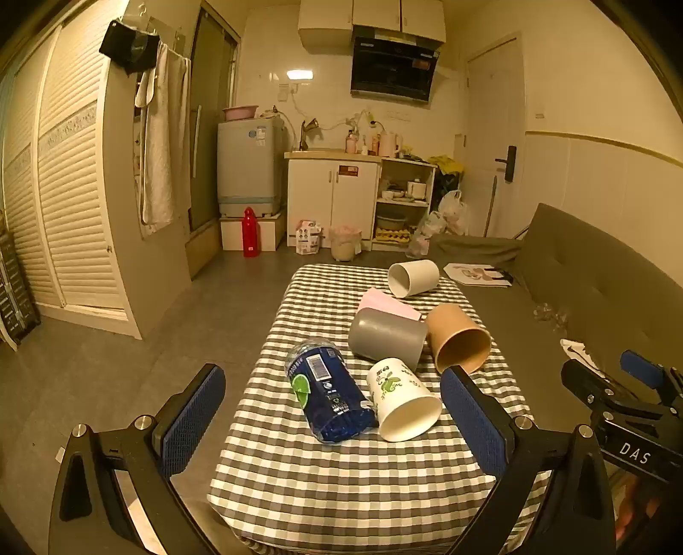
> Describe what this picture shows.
Two dark gripper jaws with blue pads reach towards several cups and a plastic bottle lying on a checked tablecloth, with a sofa on the right and a kitchen area behind.
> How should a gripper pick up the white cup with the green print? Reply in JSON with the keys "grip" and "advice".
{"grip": "gentle", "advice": "Close lightly around the sides of the cup so that it isn't crushed, then lift it slowly."}
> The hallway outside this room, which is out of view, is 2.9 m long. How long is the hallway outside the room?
2.9 m
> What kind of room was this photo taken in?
It is a home living space with a sofa and a small kitchen area at the back.
> What distance separates the plain white cup at pixel x=414, y=278 from the camera? I need it in cm. Roughly is fine. Answer in JSON.
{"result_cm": 51}
